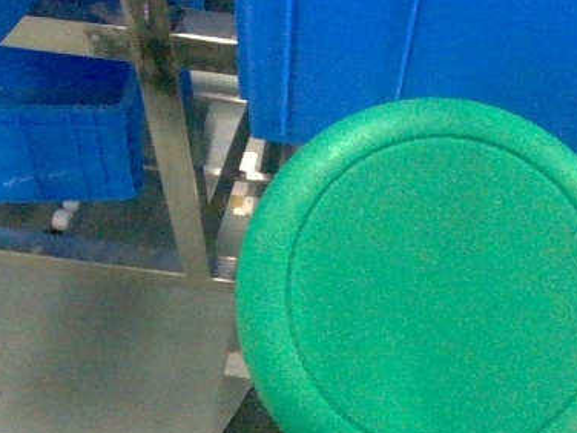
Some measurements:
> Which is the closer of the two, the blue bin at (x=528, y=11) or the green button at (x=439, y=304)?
green button
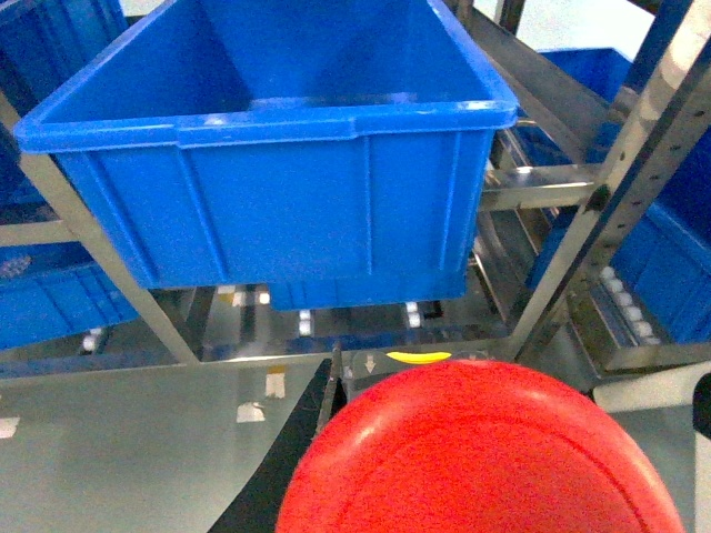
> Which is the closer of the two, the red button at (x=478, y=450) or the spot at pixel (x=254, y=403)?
red button at (x=478, y=450)
